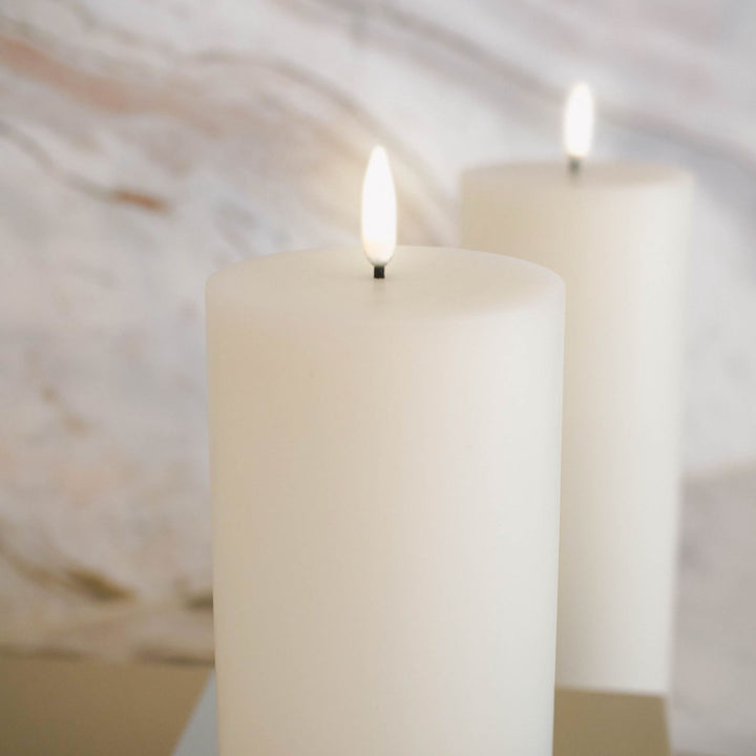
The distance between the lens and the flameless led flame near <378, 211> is 40cm.
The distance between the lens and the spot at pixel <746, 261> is 67cm.
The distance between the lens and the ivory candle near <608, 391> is 51cm.
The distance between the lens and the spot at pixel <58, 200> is 65cm.
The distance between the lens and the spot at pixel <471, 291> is 39cm.
